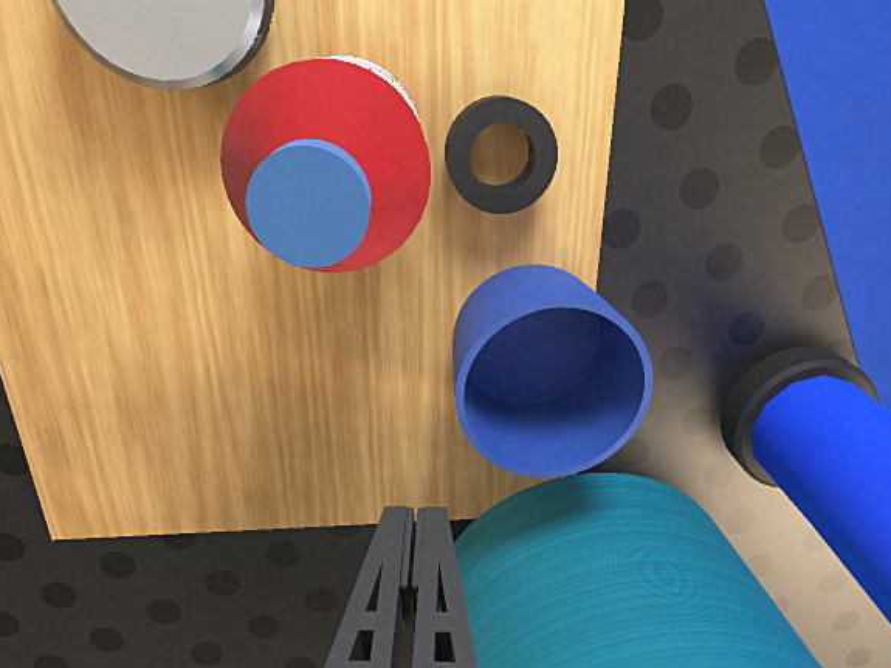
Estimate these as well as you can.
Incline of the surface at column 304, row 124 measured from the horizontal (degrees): 61
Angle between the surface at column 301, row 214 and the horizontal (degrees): 0
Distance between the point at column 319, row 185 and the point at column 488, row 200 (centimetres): 17.6
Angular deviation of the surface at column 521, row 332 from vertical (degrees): 90
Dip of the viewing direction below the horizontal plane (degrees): 68
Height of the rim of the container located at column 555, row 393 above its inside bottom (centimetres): 6.4
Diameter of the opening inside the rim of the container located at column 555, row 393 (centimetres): 8.8
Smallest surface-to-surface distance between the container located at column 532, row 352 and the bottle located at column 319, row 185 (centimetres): 6.5
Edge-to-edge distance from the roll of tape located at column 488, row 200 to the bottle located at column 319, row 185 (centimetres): 1.3
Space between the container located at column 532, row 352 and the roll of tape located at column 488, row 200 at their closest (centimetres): 3.2
